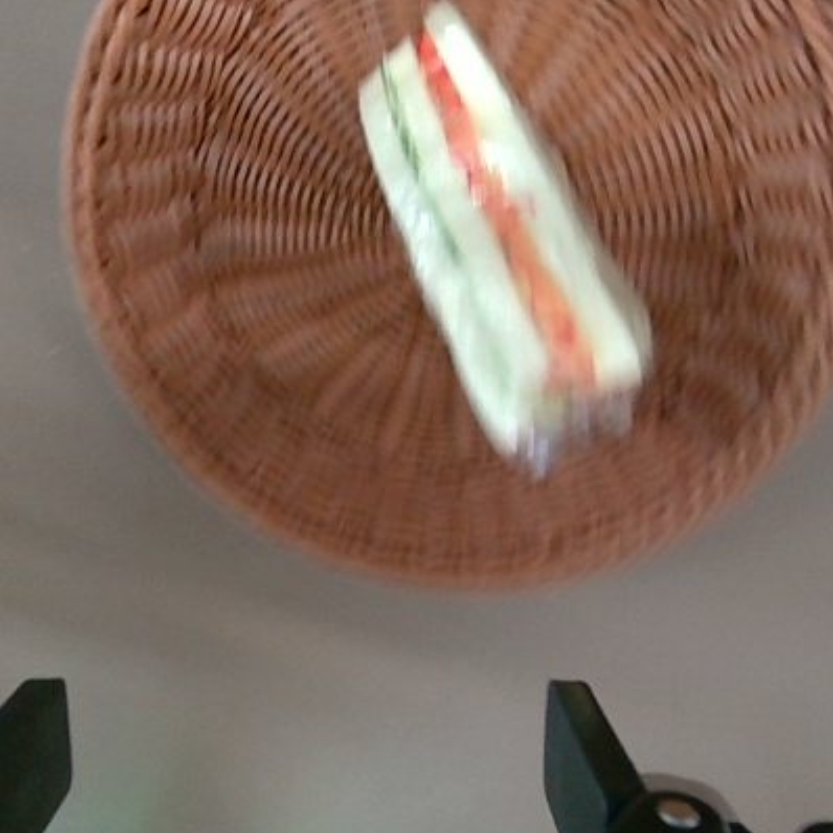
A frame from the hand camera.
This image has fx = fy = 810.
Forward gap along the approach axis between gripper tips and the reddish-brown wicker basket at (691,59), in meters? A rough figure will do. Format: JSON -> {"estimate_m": 0.16}
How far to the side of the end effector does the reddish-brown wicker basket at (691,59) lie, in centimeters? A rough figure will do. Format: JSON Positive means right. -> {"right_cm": 13}
